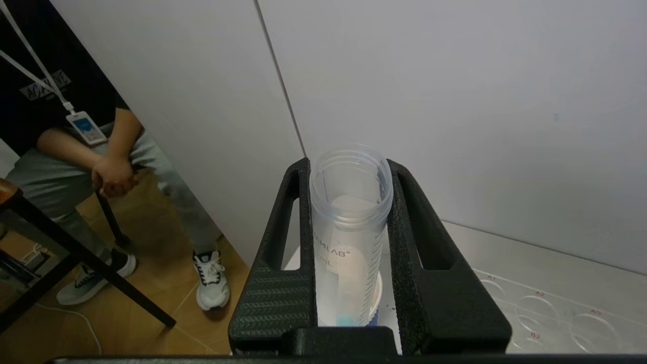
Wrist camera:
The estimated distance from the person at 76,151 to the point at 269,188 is 836 mm.
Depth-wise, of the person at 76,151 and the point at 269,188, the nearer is the point at 269,188.
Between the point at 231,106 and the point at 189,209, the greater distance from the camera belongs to the point at 189,209.
